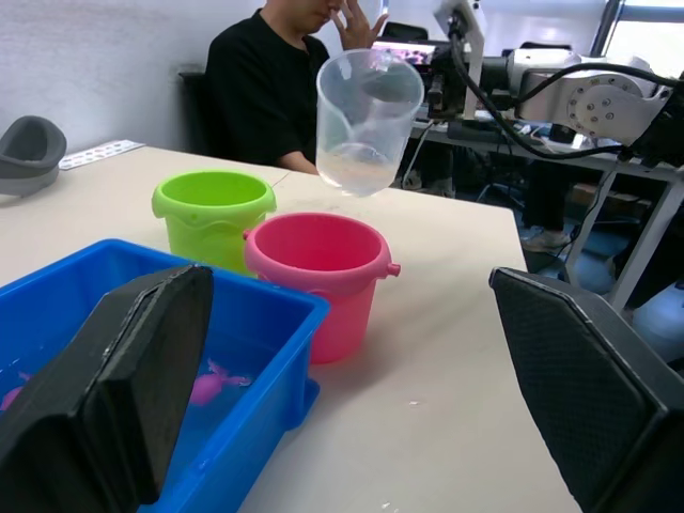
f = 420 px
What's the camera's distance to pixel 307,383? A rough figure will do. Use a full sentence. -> The depth of pixel 307,383 is 31 centimeters.
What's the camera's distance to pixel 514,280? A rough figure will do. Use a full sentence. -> The depth of pixel 514,280 is 9 centimeters.
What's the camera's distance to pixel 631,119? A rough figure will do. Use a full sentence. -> The depth of pixel 631,119 is 35 centimeters.
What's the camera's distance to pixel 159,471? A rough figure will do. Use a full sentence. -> The depth of pixel 159,471 is 7 centimeters.
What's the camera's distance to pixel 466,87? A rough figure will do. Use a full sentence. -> The depth of pixel 466,87 is 38 centimeters.
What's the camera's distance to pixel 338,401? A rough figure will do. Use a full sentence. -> The depth of pixel 338,401 is 32 centimeters.
